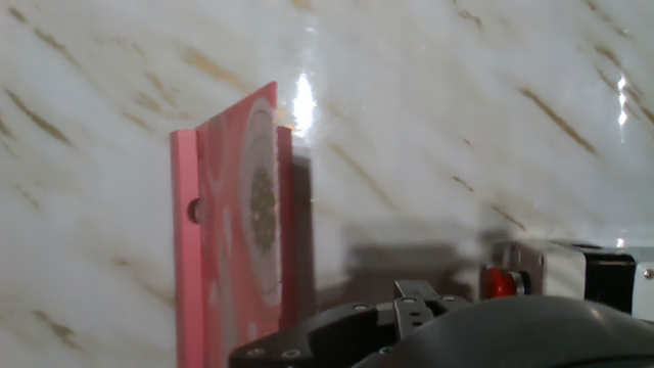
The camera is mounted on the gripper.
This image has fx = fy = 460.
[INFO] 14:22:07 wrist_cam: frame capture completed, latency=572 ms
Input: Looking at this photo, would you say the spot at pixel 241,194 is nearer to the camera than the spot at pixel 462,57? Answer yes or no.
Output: yes
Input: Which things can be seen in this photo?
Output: A pink box-like object with a circular design, a dark gripper, and a silver and black device with a red part are on or above a marbled surface.
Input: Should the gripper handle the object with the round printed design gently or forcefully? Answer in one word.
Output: Gently
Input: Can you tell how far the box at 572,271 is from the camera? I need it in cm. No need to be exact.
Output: approximately 35 cm
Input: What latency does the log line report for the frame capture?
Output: The log line reports a latency of 572 ms.
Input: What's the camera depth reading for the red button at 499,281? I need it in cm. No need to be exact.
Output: approximately 37 cm
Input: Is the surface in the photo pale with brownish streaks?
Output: Yes, the surface is pale with brownish streaks.
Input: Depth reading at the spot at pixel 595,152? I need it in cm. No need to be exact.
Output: approximately 42 cm
